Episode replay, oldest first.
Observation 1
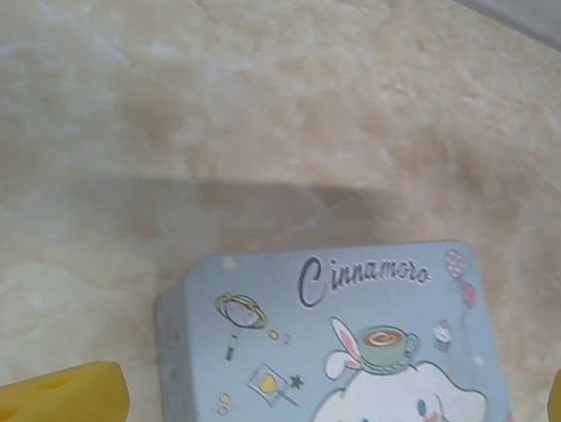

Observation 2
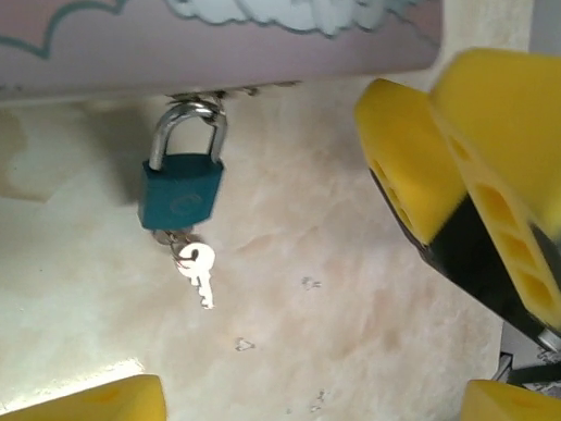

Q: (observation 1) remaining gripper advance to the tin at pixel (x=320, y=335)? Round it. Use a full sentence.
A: The forward offset of the tin at pixel (x=320, y=335) from the gripper's fingertips along the approach axis is 8cm.
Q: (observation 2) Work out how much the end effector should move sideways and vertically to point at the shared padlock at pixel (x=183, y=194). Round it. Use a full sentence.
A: Along its own axes, the gripper should go toward the shared padlock at pixel (x=183, y=194) by 4cm left and 3cm up.
